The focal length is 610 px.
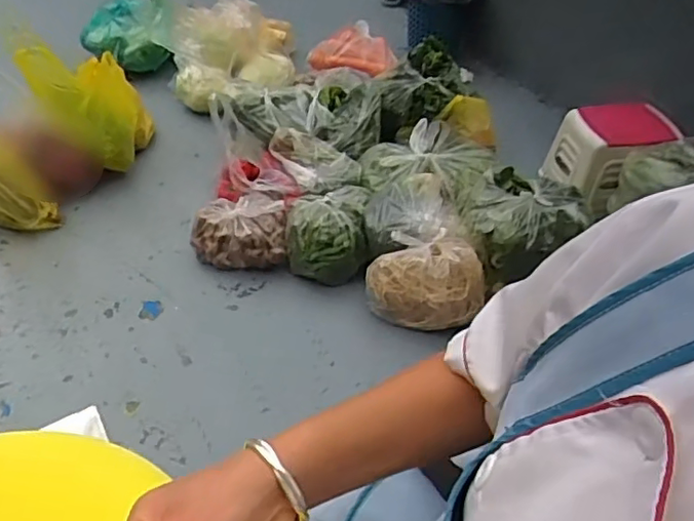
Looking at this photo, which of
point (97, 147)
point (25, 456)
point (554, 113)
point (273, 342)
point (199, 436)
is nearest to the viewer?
point (25, 456)

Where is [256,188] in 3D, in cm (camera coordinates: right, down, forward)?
(-24.6, -19.6, 165.1)

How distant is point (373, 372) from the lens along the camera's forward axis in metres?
1.391

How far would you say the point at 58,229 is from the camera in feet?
5.419

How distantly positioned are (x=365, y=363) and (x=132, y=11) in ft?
4.929

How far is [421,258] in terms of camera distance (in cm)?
139.9

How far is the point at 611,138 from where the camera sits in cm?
154.4

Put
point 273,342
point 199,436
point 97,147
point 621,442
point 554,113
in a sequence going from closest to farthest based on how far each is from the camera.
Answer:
point 621,442 → point 199,436 → point 273,342 → point 97,147 → point 554,113

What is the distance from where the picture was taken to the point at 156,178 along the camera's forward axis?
71.92 inches

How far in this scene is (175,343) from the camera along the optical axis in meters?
1.416

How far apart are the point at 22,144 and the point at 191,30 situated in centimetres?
68.3

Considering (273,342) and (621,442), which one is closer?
(621,442)

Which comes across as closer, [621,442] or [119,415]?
[621,442]

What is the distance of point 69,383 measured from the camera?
52.49 inches

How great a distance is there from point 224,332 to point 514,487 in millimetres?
1217

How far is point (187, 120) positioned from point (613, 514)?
2.033 metres

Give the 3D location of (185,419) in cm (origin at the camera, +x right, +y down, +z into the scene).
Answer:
(-34.3, 33.9, 129.6)

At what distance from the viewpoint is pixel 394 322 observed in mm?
1461

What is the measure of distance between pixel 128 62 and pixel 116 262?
0.929 meters

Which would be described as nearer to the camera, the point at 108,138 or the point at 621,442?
the point at 621,442

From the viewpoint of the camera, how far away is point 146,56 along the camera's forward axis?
2.147m

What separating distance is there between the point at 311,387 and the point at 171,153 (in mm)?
975

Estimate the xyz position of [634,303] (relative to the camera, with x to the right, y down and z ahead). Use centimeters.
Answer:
(13.2, 1.9, 27.9)
